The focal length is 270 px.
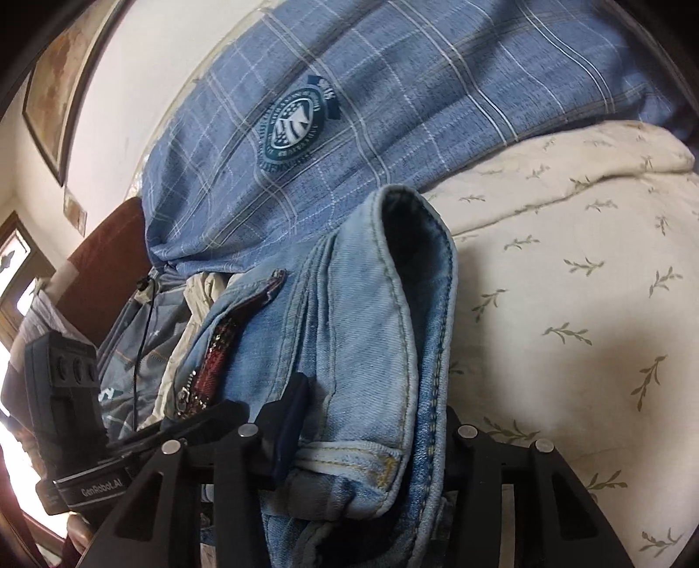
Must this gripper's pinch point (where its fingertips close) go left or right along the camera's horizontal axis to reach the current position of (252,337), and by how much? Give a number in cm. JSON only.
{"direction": "left", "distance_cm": 6.0}

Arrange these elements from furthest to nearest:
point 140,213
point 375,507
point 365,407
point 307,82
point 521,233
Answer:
point 140,213, point 307,82, point 521,233, point 365,407, point 375,507

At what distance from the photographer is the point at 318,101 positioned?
0.897 feet

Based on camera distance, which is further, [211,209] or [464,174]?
[211,209]

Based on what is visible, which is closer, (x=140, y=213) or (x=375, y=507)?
(x=375, y=507)

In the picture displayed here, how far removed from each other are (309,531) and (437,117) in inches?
14.39

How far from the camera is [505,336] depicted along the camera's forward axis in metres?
0.13

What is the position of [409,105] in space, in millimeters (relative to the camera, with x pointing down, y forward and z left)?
(-233, 241, -63)

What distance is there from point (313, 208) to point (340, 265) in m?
0.27

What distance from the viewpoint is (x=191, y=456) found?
0.215 feet

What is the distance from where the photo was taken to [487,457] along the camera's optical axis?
6.3cm

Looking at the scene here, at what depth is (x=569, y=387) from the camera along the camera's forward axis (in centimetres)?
8.8

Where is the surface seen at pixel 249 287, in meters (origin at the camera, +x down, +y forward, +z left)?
(-0.013, 0.167, 0.069)

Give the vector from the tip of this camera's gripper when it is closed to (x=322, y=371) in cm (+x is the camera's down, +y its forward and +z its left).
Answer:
(-0.9, -1.8, 1.5)

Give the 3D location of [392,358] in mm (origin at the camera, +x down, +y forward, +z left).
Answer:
(18, 93, -13)

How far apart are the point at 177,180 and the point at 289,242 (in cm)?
33.3

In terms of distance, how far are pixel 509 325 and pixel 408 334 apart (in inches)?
2.84

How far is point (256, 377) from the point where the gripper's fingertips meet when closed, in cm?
5.3

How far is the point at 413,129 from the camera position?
262 millimetres

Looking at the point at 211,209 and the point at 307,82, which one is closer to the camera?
the point at 307,82

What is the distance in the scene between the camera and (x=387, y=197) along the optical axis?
118 millimetres

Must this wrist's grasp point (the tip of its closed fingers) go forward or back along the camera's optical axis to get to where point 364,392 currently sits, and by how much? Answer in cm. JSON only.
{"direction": "back", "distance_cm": 3.5}

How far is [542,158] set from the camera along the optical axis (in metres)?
0.17

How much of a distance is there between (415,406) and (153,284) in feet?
2.35

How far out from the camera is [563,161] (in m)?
0.15

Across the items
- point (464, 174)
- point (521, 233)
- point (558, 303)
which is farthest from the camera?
point (464, 174)

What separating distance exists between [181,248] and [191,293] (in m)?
0.10
